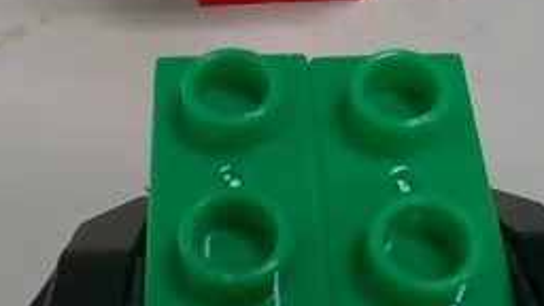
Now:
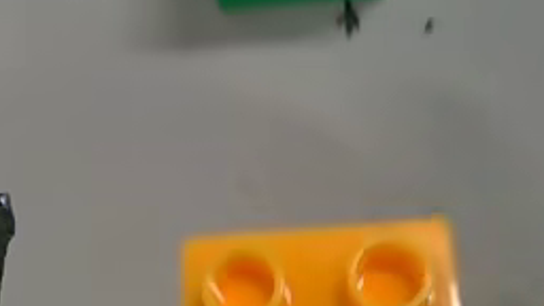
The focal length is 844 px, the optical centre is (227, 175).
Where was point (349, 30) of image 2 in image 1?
out of view
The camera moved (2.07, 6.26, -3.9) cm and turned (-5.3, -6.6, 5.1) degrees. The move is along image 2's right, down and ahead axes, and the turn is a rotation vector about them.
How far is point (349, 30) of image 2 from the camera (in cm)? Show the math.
Match in image 1: out of view, so can't triangulate
Depth ≈ 14.6 cm
